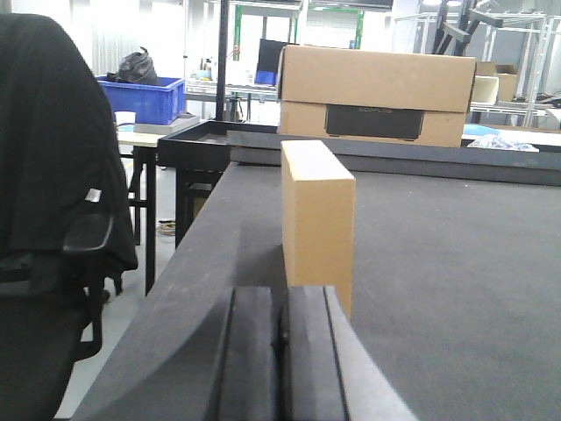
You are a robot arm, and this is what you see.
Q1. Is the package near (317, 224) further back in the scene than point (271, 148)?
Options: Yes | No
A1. No

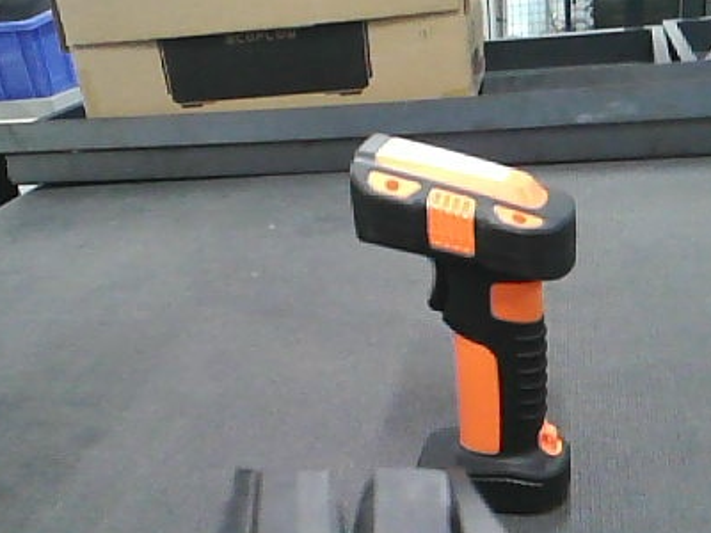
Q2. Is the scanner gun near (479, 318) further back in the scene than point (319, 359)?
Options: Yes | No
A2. No

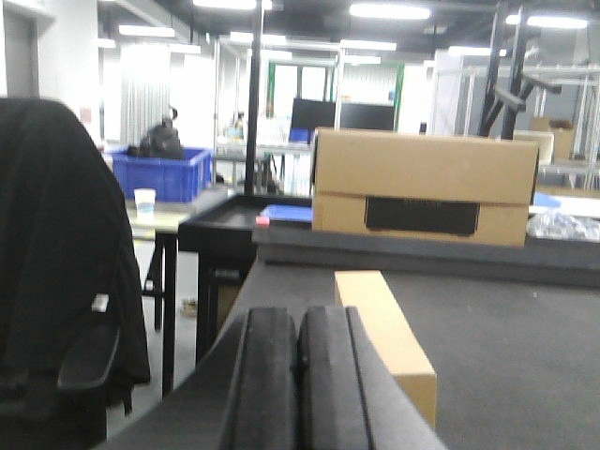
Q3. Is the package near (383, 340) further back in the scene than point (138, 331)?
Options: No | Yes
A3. No

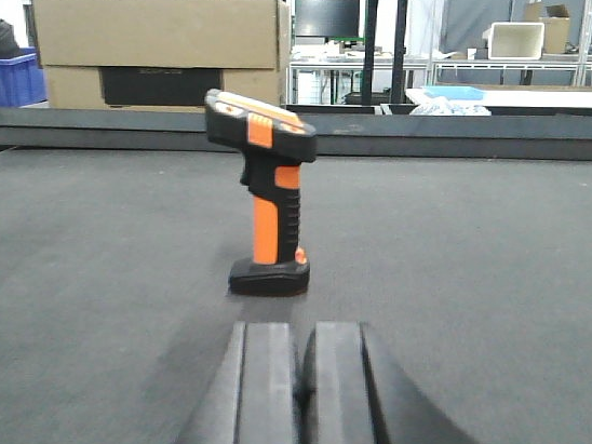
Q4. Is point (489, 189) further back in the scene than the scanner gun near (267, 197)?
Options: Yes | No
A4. Yes

